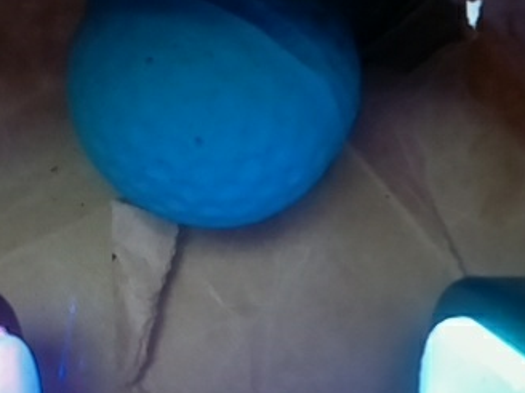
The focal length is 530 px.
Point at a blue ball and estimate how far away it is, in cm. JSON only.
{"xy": [210, 98], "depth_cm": 6.2}
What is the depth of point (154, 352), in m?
0.078
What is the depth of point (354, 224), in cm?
8.9
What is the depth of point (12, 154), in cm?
8.8
